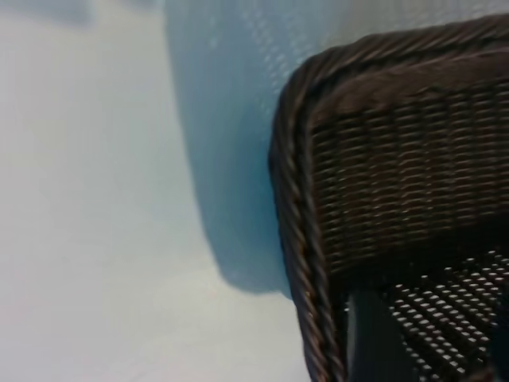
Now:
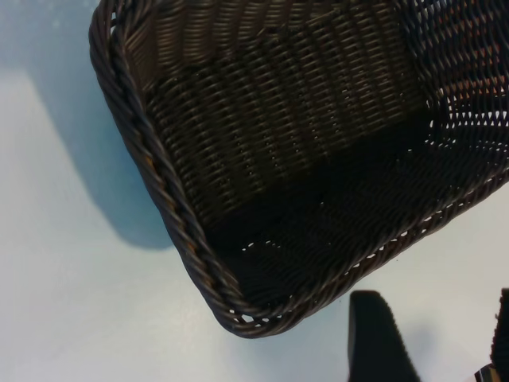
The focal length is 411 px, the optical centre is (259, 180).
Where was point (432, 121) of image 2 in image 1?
out of view
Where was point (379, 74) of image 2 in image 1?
out of view
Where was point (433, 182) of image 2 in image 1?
out of view
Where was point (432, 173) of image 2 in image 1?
out of view
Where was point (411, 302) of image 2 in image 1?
out of view
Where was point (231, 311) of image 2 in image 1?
out of view
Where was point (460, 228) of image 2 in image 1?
out of view
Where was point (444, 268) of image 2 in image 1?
out of view
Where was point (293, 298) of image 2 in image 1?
out of view
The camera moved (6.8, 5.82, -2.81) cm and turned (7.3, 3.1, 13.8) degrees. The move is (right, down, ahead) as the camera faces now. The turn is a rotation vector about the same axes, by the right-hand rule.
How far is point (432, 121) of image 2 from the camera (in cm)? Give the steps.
Match in image 1: out of view, so can't triangulate
Depth ≈ 34.1 cm
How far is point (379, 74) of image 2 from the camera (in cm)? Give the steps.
Match in image 1: out of view, so can't triangulate
Depth ≈ 32.6 cm
